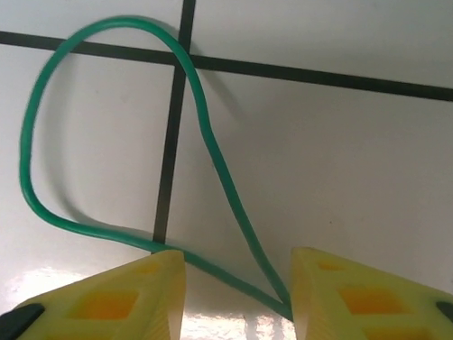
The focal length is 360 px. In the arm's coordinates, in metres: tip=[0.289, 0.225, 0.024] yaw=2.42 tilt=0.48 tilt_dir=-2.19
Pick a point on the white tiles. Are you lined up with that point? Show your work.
White tiles: at (347, 142)
Spot straight below the gripper: (240, 250)
Error right in the image ≈ 0.032 m
Error up in the image ≈ 0.031 m
Image right, in the arm's axes = (cos(yaw), sin(yaw)) = (cos(2.42), sin(2.42)) = (-0.751, 0.661)
Image up, in the arm's axes = (-sin(yaw), cos(yaw)) = (-0.661, -0.751)
Move = error right × image right + error up × image up = 0.032 × (-0.751, 0.661) + 0.031 × (-0.661, -0.751) = (-0.045, -0.002) m
Goal = tip + move = (0.289, 0.225) + (-0.045, -0.002) = (0.244, 0.223) m
Distance to move = √((-0.045)² + (-0.002)²) = 0.045 m
Lined up (within 0.02 m)? 0.045 ≥ 0.02, so no
